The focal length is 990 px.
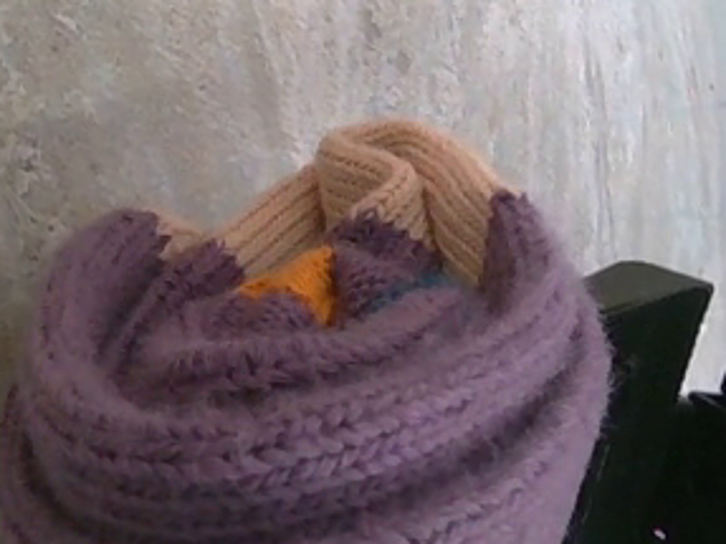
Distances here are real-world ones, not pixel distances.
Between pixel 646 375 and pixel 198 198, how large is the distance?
0.077 metres

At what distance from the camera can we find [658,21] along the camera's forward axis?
1.321ft

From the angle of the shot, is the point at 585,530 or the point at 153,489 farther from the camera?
the point at 585,530

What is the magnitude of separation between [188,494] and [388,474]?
0.011 meters

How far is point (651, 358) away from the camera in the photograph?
0.527ft

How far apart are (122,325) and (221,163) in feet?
0.226

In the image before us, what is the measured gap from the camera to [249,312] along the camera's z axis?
0.074m

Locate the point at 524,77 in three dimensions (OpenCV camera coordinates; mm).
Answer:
(41, -49, 256)

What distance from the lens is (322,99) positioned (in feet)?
0.542

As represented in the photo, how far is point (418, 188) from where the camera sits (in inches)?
3.86

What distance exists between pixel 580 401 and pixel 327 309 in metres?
0.022

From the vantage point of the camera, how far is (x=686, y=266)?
42.2 centimetres

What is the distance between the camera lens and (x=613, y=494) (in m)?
0.164

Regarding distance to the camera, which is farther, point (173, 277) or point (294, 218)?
point (294, 218)

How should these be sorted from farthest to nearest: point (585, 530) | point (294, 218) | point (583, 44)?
point (583, 44) → point (585, 530) → point (294, 218)

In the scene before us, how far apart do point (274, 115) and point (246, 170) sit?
12 millimetres

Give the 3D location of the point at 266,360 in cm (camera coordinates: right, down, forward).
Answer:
(-0.6, 0.5, 6.1)

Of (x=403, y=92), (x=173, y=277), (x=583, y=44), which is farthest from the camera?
(x=583, y=44)

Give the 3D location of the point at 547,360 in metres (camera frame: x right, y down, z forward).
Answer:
(0.012, 0.006, 0.066)

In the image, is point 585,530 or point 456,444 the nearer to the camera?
point 456,444

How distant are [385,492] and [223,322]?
0.076 feet

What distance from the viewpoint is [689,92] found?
44.7 centimetres

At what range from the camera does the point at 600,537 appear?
165mm
